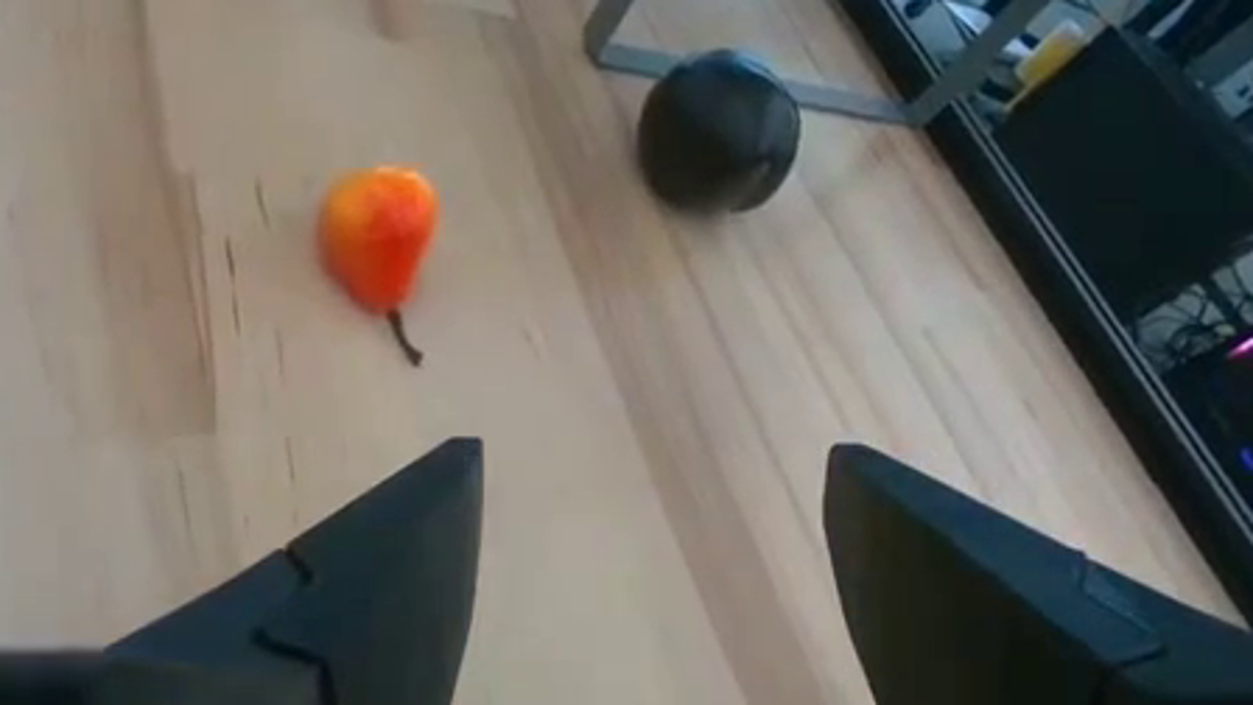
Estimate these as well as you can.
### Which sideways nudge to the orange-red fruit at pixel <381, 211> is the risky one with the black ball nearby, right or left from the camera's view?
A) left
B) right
B

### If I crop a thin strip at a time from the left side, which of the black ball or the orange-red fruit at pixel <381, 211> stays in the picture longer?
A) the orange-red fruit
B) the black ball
B

